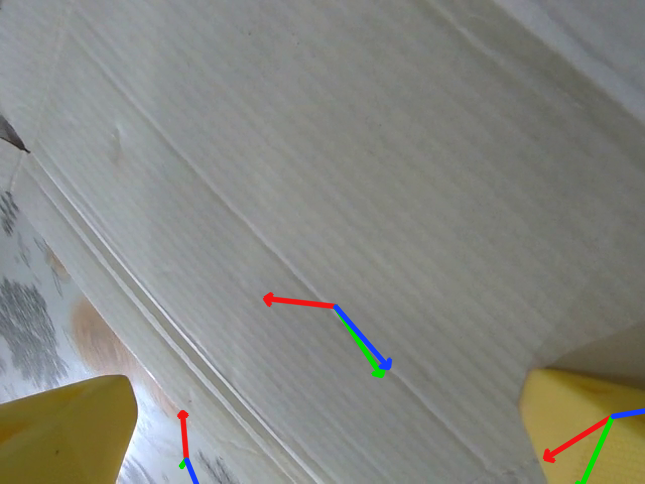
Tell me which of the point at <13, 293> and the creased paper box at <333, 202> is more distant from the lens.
the point at <13, 293>
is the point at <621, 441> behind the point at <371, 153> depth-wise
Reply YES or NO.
NO.
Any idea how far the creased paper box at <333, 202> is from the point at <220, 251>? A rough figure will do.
My estimate is 4 centimeters.
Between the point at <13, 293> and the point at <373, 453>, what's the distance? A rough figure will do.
approx 18 centimeters
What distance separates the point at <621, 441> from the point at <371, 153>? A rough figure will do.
~7 centimeters
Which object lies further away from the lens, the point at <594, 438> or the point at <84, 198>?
Farther: the point at <84, 198>
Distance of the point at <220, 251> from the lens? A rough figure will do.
Roughly 12 centimeters from the viewpoint.
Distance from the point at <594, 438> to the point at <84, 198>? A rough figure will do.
They're about 17 centimeters apart.
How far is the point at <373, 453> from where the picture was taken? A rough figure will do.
The camera is 12 centimeters from the point at <373, 453>.
